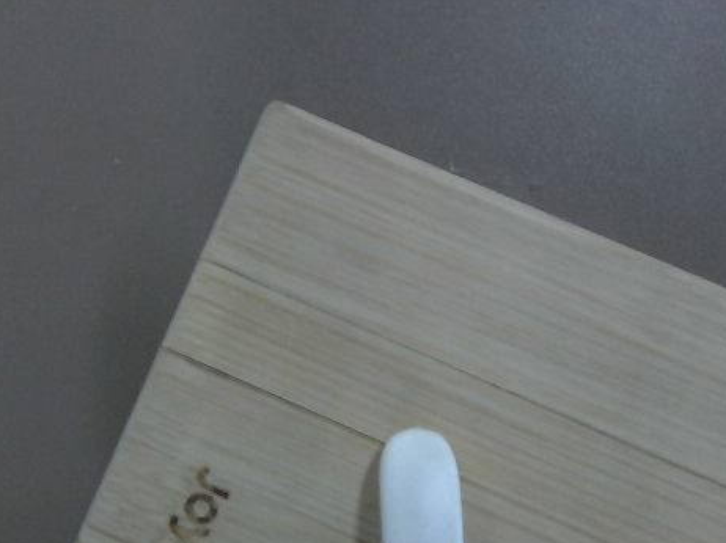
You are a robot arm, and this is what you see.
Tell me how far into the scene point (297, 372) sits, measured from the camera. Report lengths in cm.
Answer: About 16.5 cm from the camera.
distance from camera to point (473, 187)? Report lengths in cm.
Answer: Maybe 16.9 cm.
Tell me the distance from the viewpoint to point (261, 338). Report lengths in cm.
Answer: The depth is 16.6 cm.
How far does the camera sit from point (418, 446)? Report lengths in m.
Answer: The camera is 0.161 m from point (418, 446).
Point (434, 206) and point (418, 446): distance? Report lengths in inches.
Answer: 2.2 in
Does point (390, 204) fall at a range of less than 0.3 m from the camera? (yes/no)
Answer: yes
